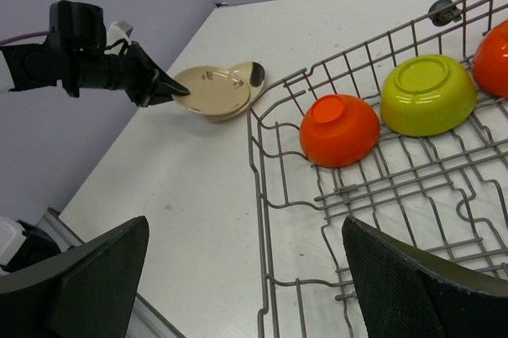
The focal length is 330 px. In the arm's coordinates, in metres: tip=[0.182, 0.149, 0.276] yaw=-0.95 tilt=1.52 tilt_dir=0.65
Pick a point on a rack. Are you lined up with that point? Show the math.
Rack: pixel (432, 192)
Spot straight below the gripper: (374, 324)
Offset right in the image ≈ 0.094 m
Offset up in the image ≈ 0.132 m
Image right, in the arm's axes = (cos(yaw), sin(yaw)) = (cos(-0.95), sin(-0.95)) = (0.582, -0.813)
Image up, in the arm's axes = (-sin(yaw), cos(yaw)) = (0.813, 0.582)
Move = offset right × image right + offset up × image up = 0.094 × (0.582, -0.813) + 0.132 × (0.813, 0.582) = (0.162, 0.000) m
Target = tip + move = (0.182, 0.149) + (0.162, 0.000) = (0.344, 0.149) m
Distance to move = √(0.162² + 0.000²) = 0.162 m
Lined up (within 0.02 m)? 0.162 ≥ 0.02, so no
